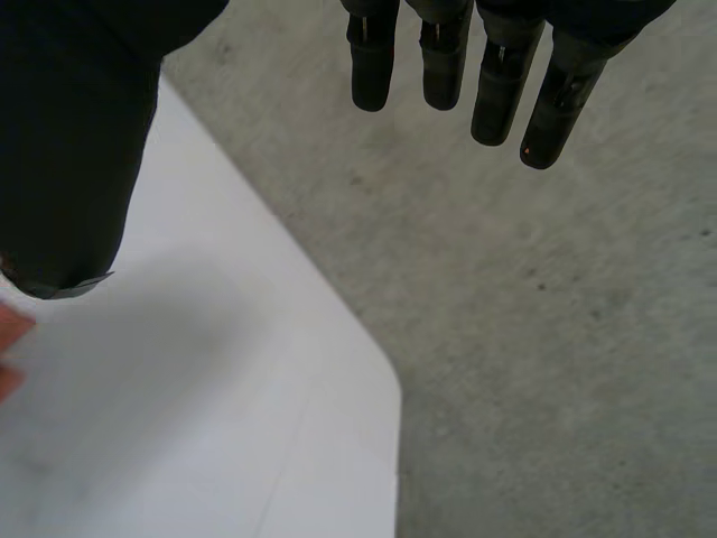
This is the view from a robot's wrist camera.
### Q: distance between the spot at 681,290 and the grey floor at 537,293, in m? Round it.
About 0.16 metres, straight-line.

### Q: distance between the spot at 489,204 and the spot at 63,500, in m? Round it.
About 0.45 metres, straight-line.

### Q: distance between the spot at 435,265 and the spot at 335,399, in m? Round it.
About 0.21 metres, straight-line.

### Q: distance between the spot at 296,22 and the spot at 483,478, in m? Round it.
About 0.63 metres, straight-line.

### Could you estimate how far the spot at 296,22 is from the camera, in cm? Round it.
47 centimetres, roughly.

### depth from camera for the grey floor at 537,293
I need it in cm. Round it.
The camera is 53 centimetres from the grey floor at 537,293.

